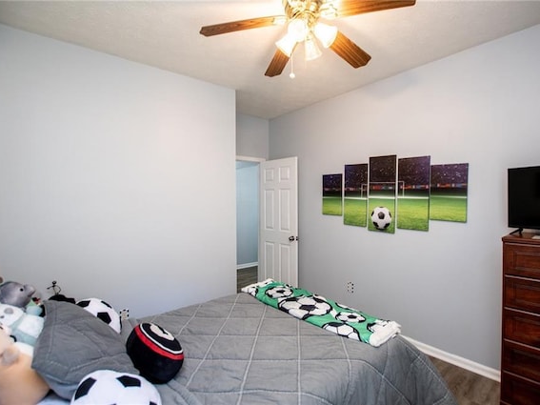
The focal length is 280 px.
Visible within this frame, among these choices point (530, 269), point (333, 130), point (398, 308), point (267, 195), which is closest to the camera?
point (530, 269)

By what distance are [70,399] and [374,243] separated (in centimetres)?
263

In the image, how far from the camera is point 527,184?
1.77 m

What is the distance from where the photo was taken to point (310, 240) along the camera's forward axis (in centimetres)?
366

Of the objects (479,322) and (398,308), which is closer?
(479,322)

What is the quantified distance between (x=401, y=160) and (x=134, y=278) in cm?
274

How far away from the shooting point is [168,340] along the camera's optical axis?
1.37 metres

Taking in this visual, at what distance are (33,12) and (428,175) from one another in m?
3.22

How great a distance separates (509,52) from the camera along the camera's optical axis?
6.65 feet

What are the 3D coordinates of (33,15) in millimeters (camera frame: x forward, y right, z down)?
(1962, -1597, -1265)

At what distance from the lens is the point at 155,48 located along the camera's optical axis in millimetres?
2325

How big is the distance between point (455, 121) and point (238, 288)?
12.3 ft

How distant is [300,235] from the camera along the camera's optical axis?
12.5 feet

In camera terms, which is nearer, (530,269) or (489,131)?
(530,269)

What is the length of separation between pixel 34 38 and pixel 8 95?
0.49 metres

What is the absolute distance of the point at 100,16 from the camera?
1.94 metres

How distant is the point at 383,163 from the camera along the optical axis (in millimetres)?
2822

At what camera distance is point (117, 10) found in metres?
1.86

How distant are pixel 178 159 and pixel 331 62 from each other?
172 cm

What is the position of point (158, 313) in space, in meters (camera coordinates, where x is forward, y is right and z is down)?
(2.75, -1.07, 1.07)

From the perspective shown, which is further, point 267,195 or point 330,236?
point 267,195

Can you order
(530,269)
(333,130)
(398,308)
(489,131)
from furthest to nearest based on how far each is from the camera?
(333,130) > (398,308) > (489,131) > (530,269)

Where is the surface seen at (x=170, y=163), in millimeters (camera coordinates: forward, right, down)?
(2786, -977, -383)
